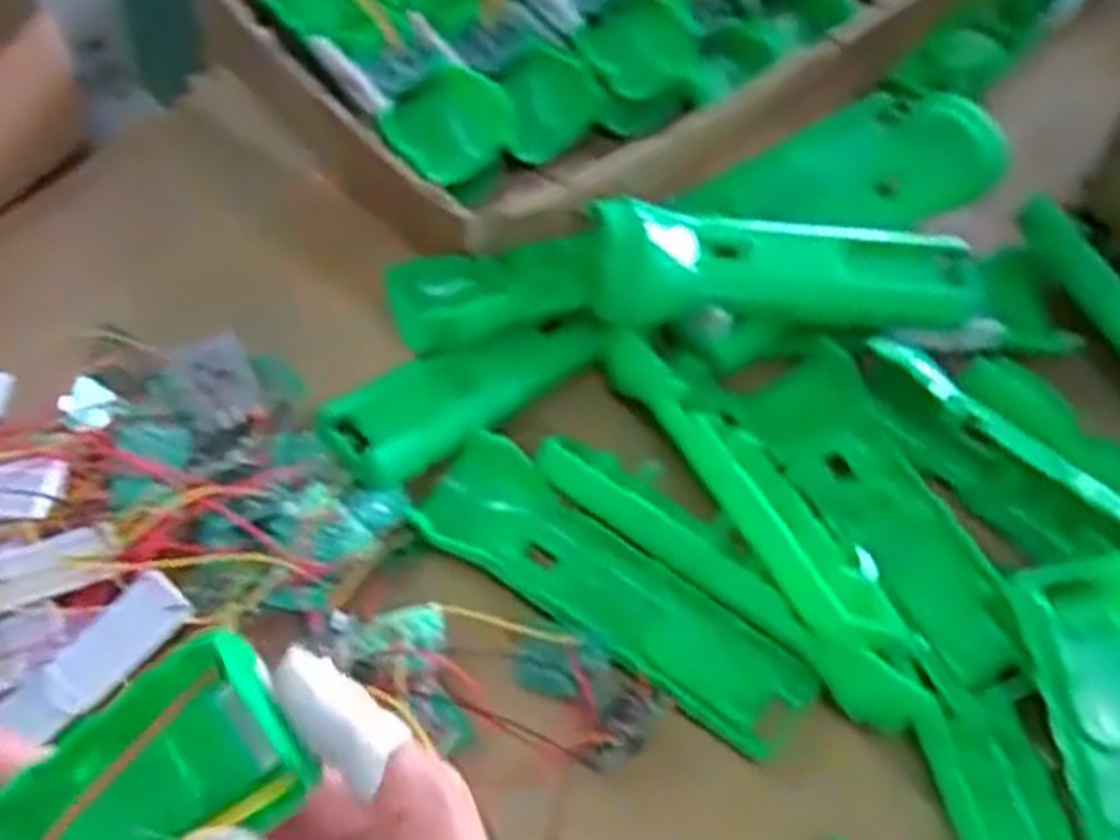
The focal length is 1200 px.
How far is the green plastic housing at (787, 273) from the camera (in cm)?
49.0
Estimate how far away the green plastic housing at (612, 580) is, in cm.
45.4
